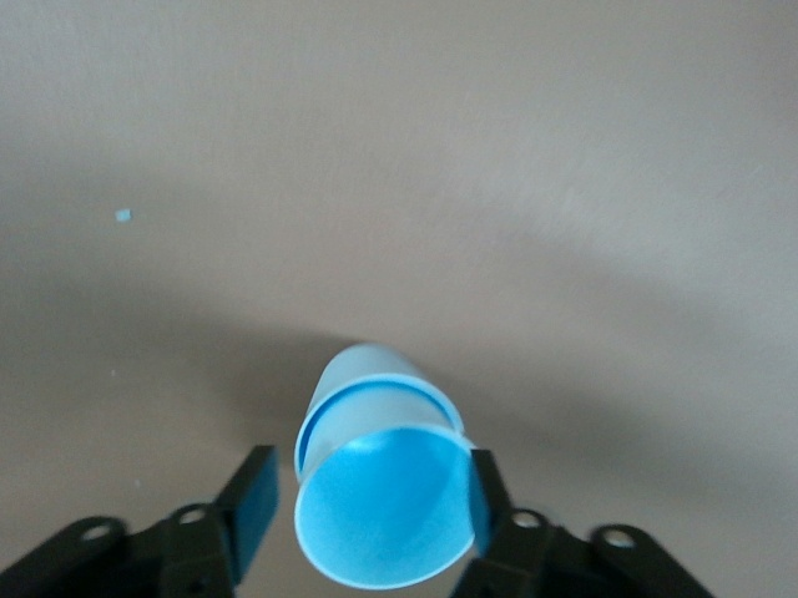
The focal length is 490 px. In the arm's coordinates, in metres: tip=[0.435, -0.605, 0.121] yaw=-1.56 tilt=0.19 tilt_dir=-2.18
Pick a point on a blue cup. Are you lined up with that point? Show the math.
Blue cup: at (383, 449)
Going straight down, the gripper lands at: (352, 368)
Error right in the picture ~ 0.012 m
Error up in the picture ~ -0.026 m
Picture right, in the arm's axes = (cos(yaw), sin(yaw)) = (cos(-1.56), sin(-1.56)) = (0.011, -1.000)
Picture up, in the arm's axes = (-sin(yaw), cos(yaw)) = (1.000, 0.011)
Move = error right * picture right + error up * picture up = 0.012 * (0.011, -1.000) + (-0.026) * (1.000, 0.011) = (-0.026, -0.012) m
New position = tip + move = (0.435, -0.605) + (-0.026, -0.012) = (0.409, -0.617) m
Distance to move = sqrt((-0.026)**2 + (-0.012)**2) = 0.029 m
Lined up (within 0.02 m)? 0.029 >= 0.02, so no
